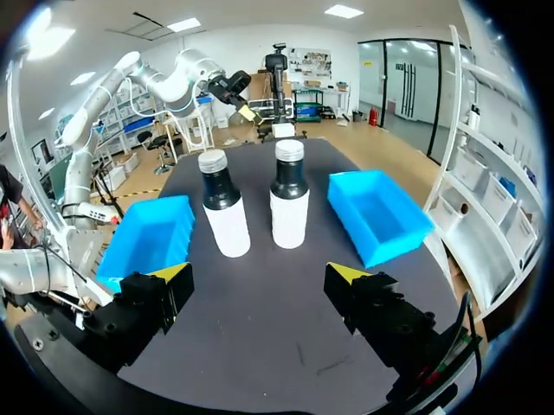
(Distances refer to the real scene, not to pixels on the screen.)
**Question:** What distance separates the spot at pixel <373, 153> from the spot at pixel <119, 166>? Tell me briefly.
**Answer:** Around 4.19 m, point to point.

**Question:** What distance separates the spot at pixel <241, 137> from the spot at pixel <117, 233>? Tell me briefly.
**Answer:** Around 3.21 m, point to point.

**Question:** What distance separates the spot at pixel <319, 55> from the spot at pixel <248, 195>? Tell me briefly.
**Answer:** Around 4.99 m, point to point.

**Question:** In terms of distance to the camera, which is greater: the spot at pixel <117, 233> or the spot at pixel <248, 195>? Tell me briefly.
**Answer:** the spot at pixel <248, 195>

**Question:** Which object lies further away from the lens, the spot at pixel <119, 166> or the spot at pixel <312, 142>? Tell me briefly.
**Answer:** the spot at pixel <119, 166>

